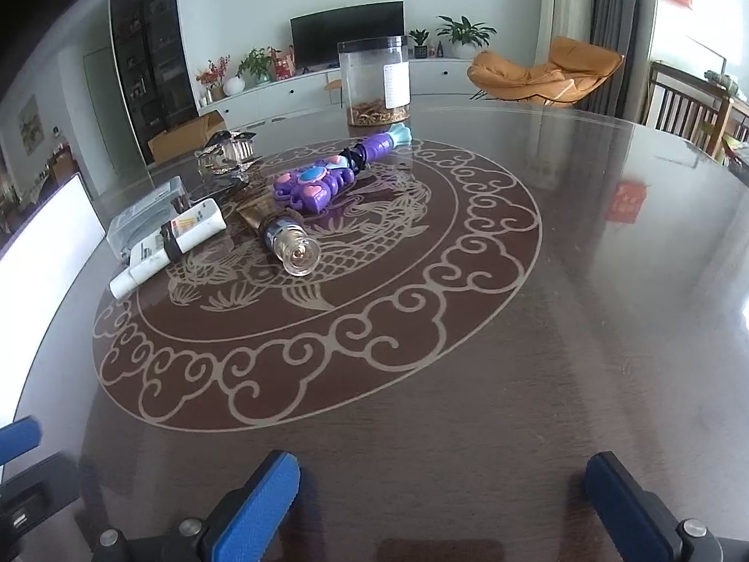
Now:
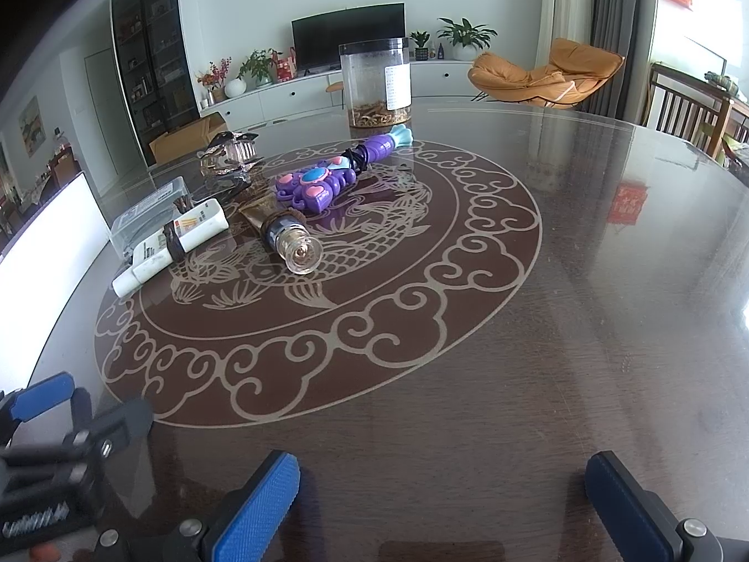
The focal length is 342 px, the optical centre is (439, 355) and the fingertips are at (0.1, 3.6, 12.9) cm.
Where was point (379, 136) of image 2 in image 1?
[378, 135]
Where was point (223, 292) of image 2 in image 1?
[221, 294]
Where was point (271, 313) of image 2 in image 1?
[269, 315]
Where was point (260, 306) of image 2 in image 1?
[258, 307]
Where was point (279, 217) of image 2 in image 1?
[277, 218]
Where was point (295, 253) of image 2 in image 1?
[292, 254]
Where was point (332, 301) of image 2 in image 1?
[330, 303]
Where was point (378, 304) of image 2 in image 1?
[376, 306]
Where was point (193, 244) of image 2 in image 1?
[191, 244]
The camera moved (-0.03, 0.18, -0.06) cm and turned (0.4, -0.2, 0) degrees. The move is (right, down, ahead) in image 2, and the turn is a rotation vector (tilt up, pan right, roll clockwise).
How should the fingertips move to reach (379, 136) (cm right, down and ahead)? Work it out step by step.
Match in image 1: (378, 135)
Lens distortion: too large to triangulate
Depth by eye ≈ 24.6 cm
Right of the camera ≈ -5.1 cm
Down from the camera ≈ -18.8 cm
From the fingertips = (right, down, depth) - fingertips = (-5.1, -18.8, 24.6) - (0.1, 3.6, 12.9) = (-5.2, -22.4, 11.7) cm
Between the fingers? no
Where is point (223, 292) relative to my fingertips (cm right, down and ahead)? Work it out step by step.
Match in image 1: (221, 294)
Lens distortion: too large to triangulate
Depth by eye ≈ 17.4 cm
Right of the camera ≈ -13.0 cm
Down from the camera ≈ -3.8 cm
From the fingertips = (right, down, depth) - fingertips = (-13.0, -3.8, 17.4) - (0.1, 3.6, 12.9) = (-13.1, -7.4, 4.5) cm
Between the fingers? no
